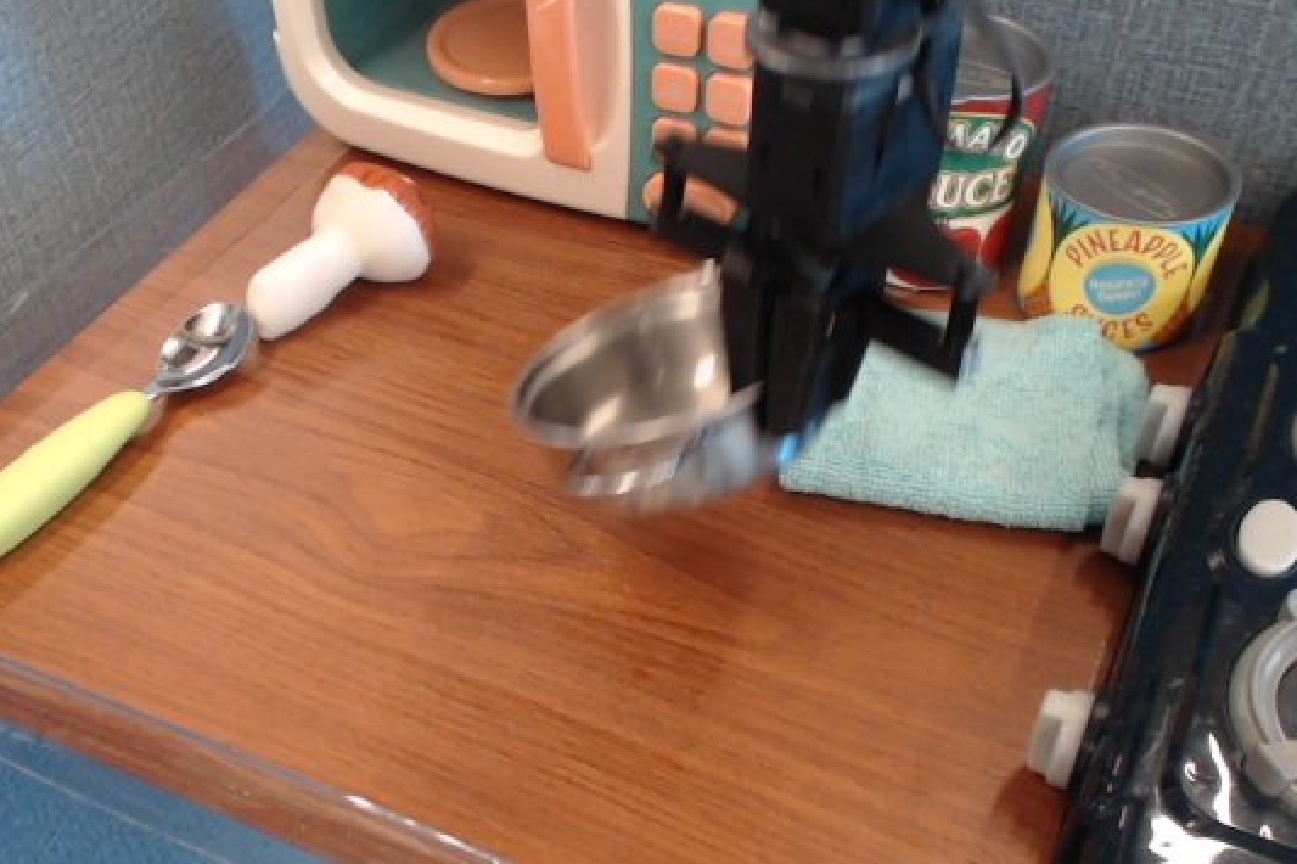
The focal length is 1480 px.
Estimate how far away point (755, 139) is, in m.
0.36
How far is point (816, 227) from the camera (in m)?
0.36
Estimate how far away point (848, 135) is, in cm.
34.0
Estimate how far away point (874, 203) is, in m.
0.36
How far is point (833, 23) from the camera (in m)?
0.33
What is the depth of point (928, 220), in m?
0.36
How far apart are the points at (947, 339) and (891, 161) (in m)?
0.05
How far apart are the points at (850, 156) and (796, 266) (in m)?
0.04
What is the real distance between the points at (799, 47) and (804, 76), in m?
0.008
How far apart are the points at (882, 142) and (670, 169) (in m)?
0.07
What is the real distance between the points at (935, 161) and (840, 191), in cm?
4.2
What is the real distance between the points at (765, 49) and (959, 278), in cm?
6.9
